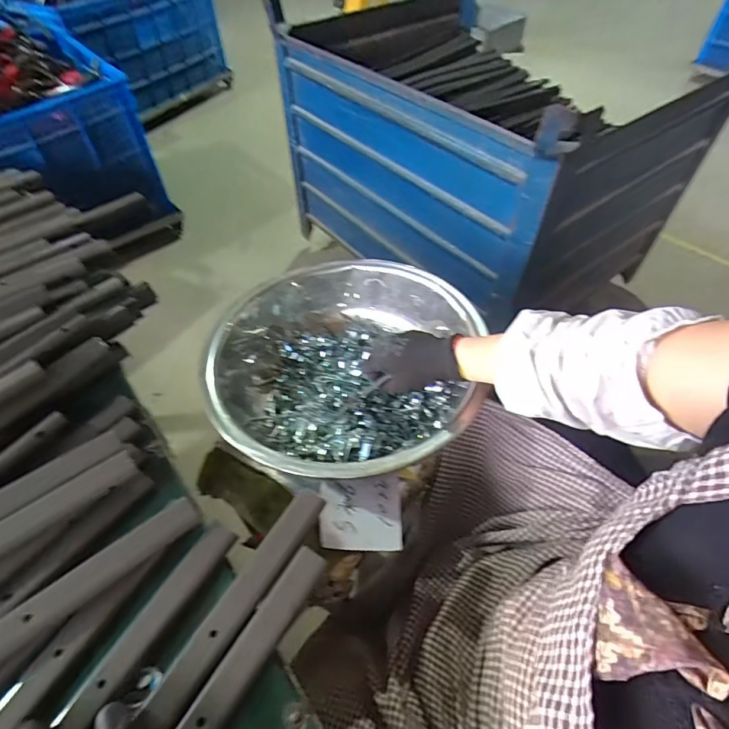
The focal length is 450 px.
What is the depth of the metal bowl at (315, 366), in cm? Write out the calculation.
Opposite edges: (204, 387), (488, 389)
Real span ≈ 40.9 cm
Span in pixels = sqrt((488 - 204)^2 + (389 - 387)^2) = 284 px
Depth = focal length * real span / span in pixels = 450 * 40.9 / 284 = 64.8 cm
